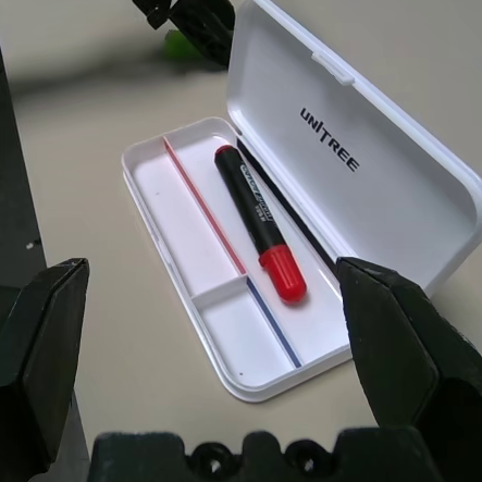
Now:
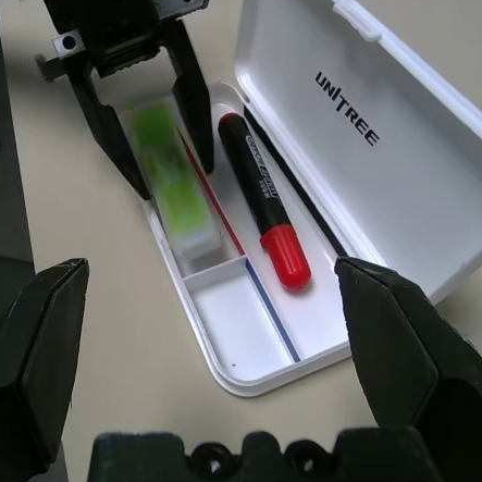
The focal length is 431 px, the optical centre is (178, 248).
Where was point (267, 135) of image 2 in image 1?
[259, 164]
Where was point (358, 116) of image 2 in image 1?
[340, 146]
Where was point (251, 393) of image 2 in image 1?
[258, 398]
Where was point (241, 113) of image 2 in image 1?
[234, 145]
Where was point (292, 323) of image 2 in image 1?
[292, 333]
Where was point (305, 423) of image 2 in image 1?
[308, 426]
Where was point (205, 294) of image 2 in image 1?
[211, 310]
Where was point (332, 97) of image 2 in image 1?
[316, 129]
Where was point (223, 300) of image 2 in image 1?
[228, 316]
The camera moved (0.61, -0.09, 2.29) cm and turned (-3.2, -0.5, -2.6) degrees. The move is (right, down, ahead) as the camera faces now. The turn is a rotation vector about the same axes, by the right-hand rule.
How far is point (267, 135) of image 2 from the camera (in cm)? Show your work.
In image 1: (259, 164)
Lens distortion: small
Without the rotation = (259, 164) rotated by (3.2, 0.5, 2.6) degrees = (268, 142)
Shift in y = 142 − 135 = 7 px, too small to triangulate
Depth by eye ≈ 26.3 cm
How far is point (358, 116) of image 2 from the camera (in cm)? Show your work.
In image 1: (340, 146)
Lens distortion: small
Without the rotation = (340, 146) rotated by (3.2, 0.5, 2.6) degrees = (352, 128)
Shift in y = 128 − 116 = 12 px
Pixels from centre = 128 − 248 = -120 px
Depth = (focal length × move down − pixels from centre × move ahead) / shift = (431 × (-0.09) − (-120) × 2.29) / 12 = (-38.79 − (-274.8)) / 12 = 236.01 / 12 = 19.7 cm
